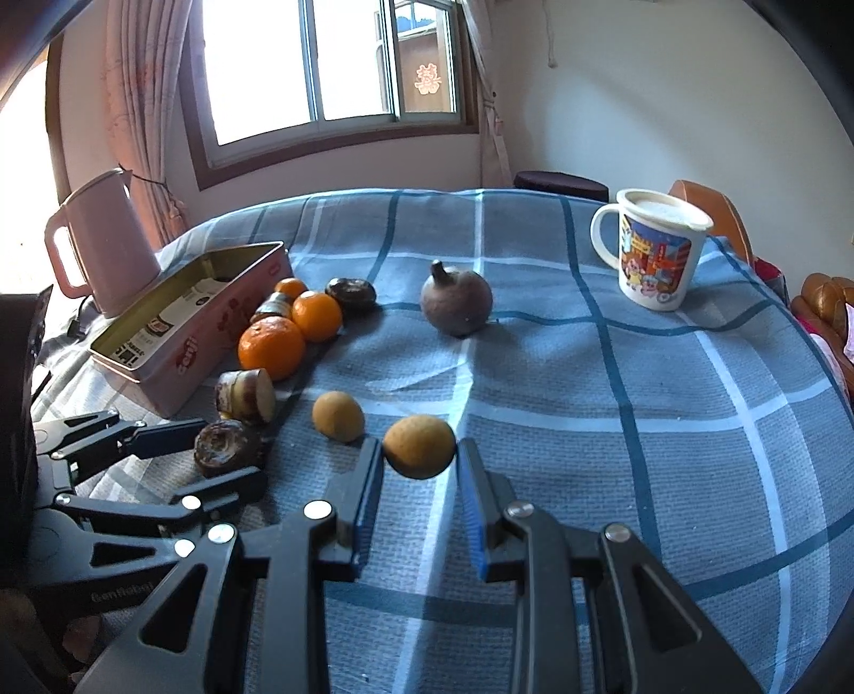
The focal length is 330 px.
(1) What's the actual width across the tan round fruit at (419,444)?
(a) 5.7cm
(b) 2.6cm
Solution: b
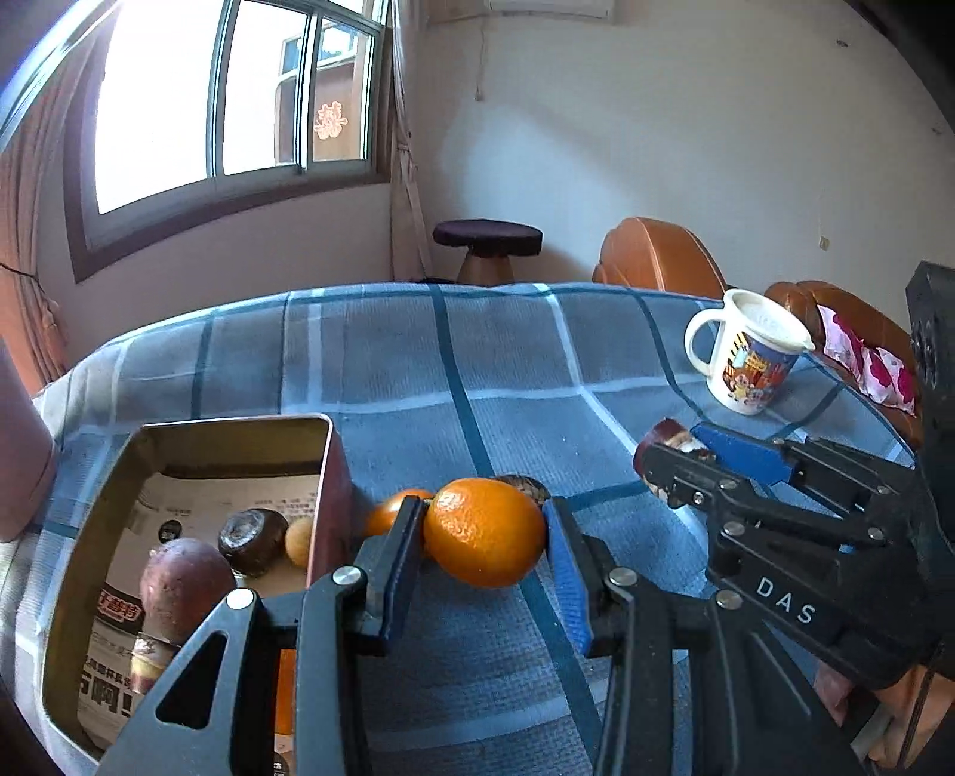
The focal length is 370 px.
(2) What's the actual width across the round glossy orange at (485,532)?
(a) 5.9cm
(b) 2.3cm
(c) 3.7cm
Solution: c
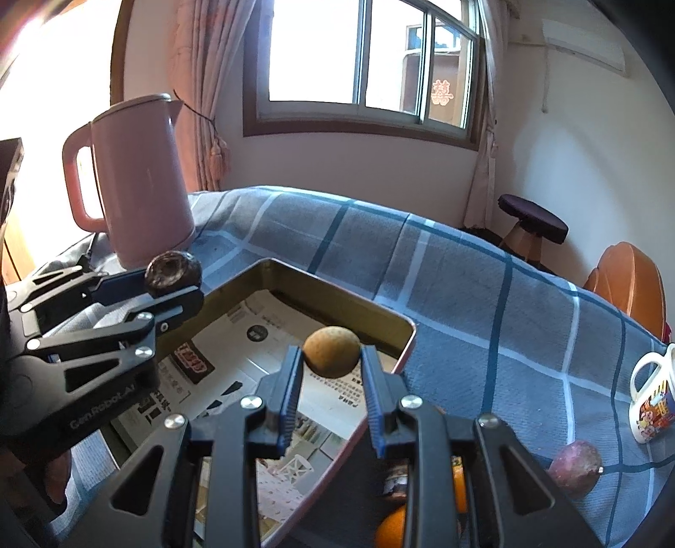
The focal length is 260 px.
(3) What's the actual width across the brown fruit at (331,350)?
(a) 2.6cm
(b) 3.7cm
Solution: a
